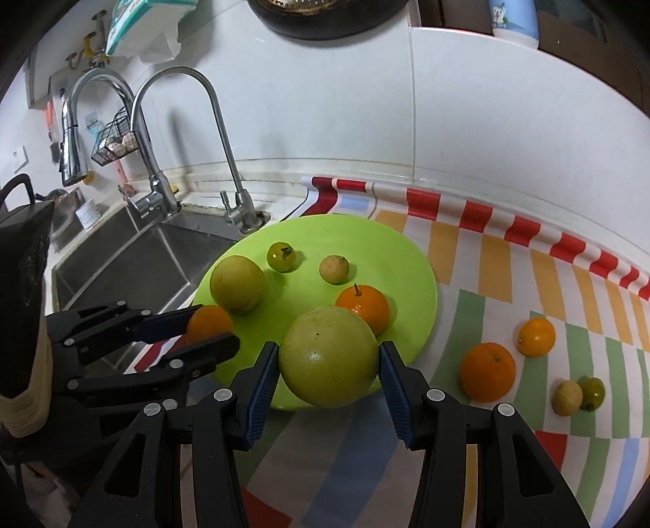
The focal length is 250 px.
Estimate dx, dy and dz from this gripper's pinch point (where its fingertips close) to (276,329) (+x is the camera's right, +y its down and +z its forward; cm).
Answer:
(-4.5, 0.5, 7.4)

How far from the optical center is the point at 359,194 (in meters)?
0.330

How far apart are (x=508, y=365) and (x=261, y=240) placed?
266 mm

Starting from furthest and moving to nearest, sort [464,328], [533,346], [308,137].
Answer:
[308,137], [464,328], [533,346]

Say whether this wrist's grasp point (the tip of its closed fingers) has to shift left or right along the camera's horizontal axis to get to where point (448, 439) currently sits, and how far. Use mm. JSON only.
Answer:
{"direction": "right", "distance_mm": 32}

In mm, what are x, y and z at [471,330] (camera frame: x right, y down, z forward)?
(118, 43, 181)

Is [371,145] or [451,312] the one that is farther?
[371,145]

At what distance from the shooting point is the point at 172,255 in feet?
1.182

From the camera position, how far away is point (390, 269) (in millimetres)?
226

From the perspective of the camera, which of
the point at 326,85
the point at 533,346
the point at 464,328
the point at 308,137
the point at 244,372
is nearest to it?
the point at 244,372

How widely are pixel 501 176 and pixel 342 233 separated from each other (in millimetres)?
211

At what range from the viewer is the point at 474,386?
131mm

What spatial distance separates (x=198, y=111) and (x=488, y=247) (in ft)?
1.790

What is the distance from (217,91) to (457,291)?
18.68 inches

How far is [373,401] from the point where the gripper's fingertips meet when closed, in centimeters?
6.0

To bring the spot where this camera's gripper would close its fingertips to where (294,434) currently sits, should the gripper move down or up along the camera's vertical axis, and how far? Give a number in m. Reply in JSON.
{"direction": "down", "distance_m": 0.066}

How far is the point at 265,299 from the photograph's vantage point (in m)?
0.227

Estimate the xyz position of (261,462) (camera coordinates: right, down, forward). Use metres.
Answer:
(-0.044, 0.119, 0.127)

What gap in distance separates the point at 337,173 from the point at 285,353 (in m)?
0.293

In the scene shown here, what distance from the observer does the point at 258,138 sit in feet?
1.183

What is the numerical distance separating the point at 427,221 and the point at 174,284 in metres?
0.349

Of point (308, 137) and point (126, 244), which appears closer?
point (308, 137)

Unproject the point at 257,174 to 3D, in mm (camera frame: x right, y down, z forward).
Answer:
(-124, -184, 399)

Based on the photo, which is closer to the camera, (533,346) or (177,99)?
(533,346)

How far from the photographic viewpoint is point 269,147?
1.196 feet

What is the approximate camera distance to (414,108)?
0.230 metres

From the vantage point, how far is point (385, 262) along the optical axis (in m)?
0.235
